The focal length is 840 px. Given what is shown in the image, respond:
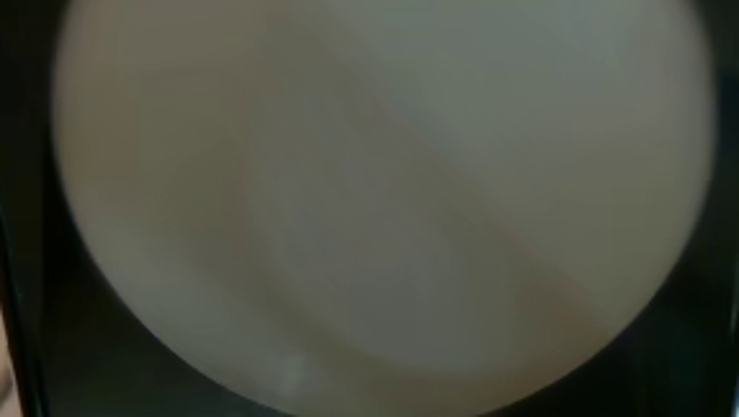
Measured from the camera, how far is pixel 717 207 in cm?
7.4

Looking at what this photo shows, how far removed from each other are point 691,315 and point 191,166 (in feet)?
0.157

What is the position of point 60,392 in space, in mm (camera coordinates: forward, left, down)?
(83, 30, 18)

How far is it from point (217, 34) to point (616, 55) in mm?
34

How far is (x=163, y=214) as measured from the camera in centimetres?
7.6

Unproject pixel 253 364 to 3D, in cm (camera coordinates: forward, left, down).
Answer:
(8.1, 1.1, 1.5)

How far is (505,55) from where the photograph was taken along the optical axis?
0.071 metres

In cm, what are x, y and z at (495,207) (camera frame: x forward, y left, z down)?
(7.5, -1.1, 0.0)

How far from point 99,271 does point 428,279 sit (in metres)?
0.031

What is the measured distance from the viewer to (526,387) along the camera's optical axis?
8.1 centimetres

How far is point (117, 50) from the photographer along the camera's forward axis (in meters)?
0.071

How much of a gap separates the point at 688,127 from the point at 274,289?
1.56 inches

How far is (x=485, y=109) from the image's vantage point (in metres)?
0.072

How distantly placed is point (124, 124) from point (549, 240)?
0.128 ft

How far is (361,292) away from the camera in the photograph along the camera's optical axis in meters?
0.078

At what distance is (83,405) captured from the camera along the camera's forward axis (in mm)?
83

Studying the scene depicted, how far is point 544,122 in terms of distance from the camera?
2.85 inches

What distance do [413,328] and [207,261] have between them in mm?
20
